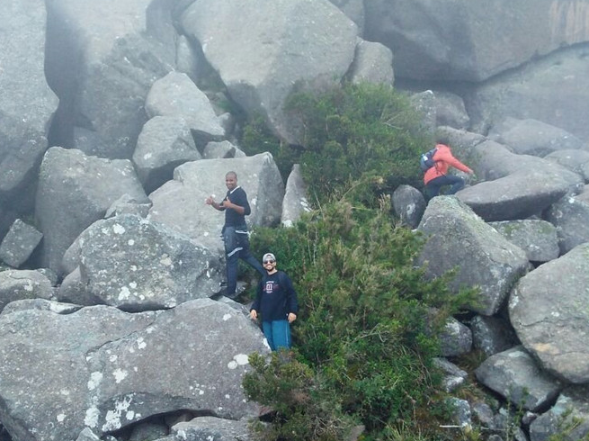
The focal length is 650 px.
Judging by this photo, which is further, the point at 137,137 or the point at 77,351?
the point at 137,137

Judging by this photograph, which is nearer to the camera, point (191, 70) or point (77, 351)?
point (77, 351)

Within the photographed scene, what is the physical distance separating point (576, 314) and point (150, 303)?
5.94 m

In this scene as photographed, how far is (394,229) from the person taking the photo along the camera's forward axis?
1132cm

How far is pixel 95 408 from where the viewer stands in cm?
797

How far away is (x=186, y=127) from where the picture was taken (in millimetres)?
13897

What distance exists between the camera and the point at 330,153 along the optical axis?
13236mm

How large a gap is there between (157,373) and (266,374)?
5.75ft

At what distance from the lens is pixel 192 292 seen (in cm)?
957

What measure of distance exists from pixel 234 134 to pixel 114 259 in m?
6.34

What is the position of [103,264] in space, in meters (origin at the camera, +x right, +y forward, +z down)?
(-2.77, 9.39, 0.63)

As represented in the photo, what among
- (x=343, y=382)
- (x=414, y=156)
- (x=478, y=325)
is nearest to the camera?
(x=343, y=382)

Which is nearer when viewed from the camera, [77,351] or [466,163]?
[77,351]

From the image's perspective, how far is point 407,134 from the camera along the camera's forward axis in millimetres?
13616

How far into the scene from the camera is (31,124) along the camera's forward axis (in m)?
13.0

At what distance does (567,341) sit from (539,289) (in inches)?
35.4

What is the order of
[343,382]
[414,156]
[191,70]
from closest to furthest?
[343,382] < [414,156] < [191,70]

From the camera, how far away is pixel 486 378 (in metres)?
9.13

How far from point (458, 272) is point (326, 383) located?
3.04 metres

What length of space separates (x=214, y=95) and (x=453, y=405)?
33.5ft

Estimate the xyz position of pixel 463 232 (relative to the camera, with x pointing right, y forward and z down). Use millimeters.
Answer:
(2600, 10171, 181)

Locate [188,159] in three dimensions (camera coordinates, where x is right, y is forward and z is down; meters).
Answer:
(-2.22, 13.53, -1.27)

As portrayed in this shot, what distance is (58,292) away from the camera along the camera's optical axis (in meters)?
9.96
